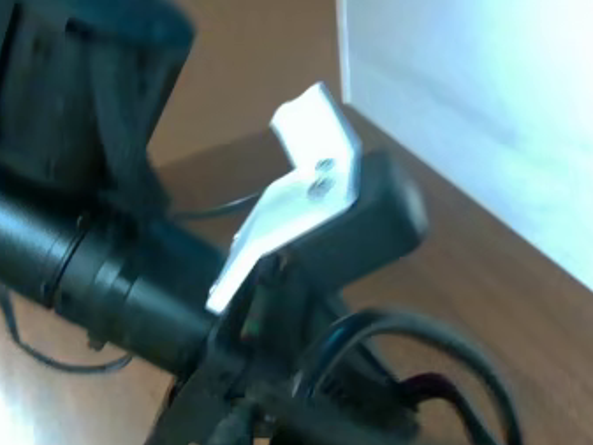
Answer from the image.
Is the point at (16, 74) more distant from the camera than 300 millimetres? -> no
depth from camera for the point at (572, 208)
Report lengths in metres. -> About 0.674 metres from the camera.
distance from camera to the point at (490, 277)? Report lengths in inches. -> About 28.4 inches.
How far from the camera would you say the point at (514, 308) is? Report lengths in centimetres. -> 67.9 centimetres.
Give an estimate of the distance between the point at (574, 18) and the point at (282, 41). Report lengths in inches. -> It comes to 19.7 inches.
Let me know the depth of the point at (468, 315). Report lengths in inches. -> About 26.7 inches from the camera.
